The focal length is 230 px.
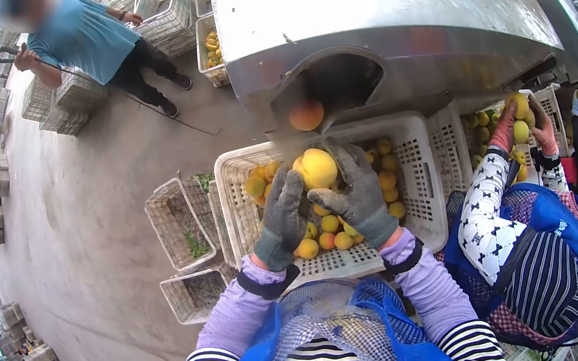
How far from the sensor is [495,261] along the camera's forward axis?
0.247 metres

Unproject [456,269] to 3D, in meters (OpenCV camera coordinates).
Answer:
(0.388, 0.202, 0.400)

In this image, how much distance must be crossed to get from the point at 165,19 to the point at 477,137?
1.907m

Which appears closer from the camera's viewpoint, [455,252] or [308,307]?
[308,307]

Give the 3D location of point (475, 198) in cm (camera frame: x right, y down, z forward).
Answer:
(36.6, 3.2, 34.3)

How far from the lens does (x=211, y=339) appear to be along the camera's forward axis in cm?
28.7

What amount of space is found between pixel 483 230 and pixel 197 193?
1510 millimetres

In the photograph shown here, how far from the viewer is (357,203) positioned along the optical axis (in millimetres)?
303

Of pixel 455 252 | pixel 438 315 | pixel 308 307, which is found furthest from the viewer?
pixel 455 252

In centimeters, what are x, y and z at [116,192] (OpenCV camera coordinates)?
(-147.9, 9.5, 158.2)

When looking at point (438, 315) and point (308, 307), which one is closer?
point (438, 315)

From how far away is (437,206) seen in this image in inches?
19.64

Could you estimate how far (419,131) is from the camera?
509mm

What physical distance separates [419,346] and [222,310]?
0.296 meters

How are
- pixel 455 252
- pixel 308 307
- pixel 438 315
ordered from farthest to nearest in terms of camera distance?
pixel 455 252 → pixel 308 307 → pixel 438 315

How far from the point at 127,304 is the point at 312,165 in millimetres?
2474

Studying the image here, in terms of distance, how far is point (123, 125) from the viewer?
62.43 inches

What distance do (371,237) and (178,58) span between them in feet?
6.266

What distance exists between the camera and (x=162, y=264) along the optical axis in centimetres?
165.5

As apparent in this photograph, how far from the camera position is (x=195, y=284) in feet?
5.219

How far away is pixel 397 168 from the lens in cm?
69.7

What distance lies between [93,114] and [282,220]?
239.8 centimetres
